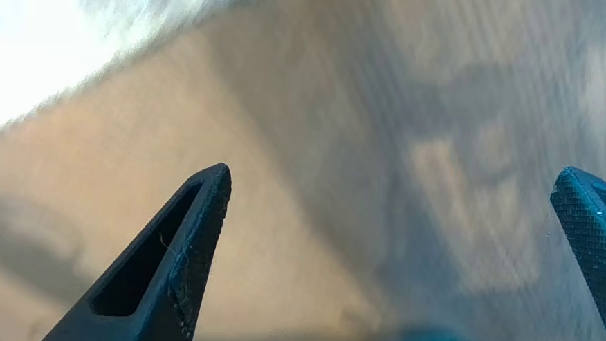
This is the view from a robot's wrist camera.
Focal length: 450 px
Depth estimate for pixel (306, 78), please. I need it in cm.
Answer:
20.1 centimetres.
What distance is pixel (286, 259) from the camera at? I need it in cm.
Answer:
31.1 centimetres from the camera.
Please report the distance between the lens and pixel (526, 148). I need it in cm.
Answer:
That's 18.9 centimetres.
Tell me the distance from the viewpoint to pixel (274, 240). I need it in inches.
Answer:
11.8 inches or so.
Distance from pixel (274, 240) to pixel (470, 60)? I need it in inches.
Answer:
I'd say 7.0 inches.
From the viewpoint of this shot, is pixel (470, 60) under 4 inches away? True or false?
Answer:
False
